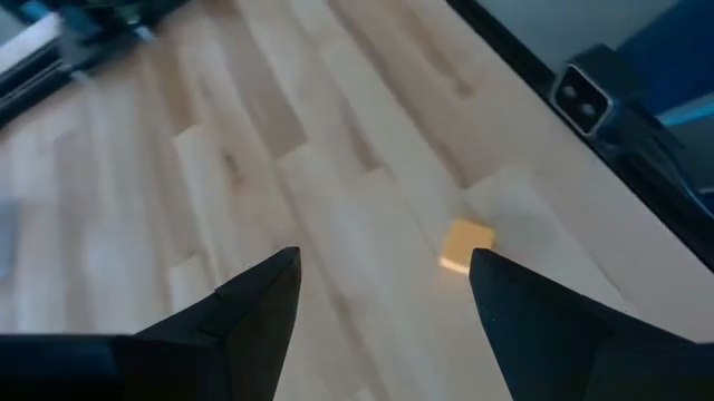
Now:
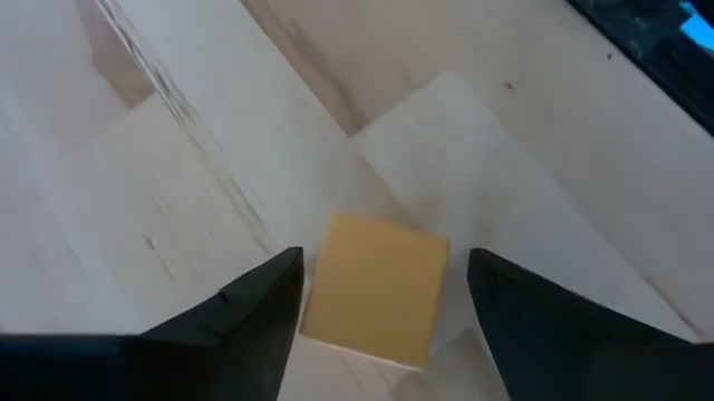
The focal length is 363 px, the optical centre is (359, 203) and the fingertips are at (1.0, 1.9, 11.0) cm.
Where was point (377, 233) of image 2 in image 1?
[470, 226]
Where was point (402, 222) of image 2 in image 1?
[480, 225]
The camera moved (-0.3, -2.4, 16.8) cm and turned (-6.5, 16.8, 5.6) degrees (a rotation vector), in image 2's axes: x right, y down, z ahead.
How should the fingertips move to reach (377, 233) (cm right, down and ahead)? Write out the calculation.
Same point in image 1: (470, 226)
Lens distortion: small
With the camera's turn undone = (470, 226) rotated by (6.5, -16.8, -5.6) degrees = (360, 179)
Disparity in y = 179 - 233 = -54 px
Pixels from centre = 179 - 203 = -24 px
Depth = (focal length × move down - pixels from centre × move ahead) / disparity = (363 × (-2.4) - (-24) × 16.8) / (-54) = (-871.2 - (-403.2)) / (-54) = -468 / (-54) = 8.7 cm
Right of the camera = (x - centre x) × depth / focal length = (377 - 359) × 8.7 / 363 = 0.4 cm
Down from the camera = (y - centre y) × depth / focal length = (233 - 203) × 8.7 / 363 = 0.7 cm
From the fingertips = (right, down, depth) - fingertips = (0.4, 0.7, 8.7) - (1.0, 1.9, 11.0) = (-0.6, -1.2, -2.3) cm
If I closed now, would that point be between the fingertips? no
